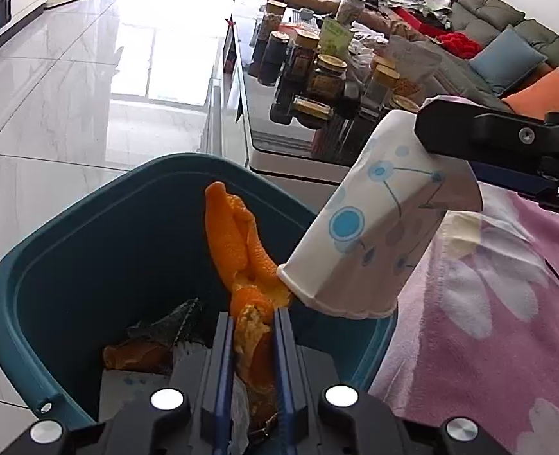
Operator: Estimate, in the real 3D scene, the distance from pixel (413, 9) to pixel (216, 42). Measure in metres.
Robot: about 1.437 metres
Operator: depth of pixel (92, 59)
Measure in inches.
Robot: about 66.1 inches
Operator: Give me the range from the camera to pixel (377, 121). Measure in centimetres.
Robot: about 97.8 centimetres
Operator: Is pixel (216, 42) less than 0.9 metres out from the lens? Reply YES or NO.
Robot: NO
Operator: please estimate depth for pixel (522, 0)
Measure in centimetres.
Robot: about 213.5 centimetres
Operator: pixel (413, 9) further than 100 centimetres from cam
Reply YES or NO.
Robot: YES
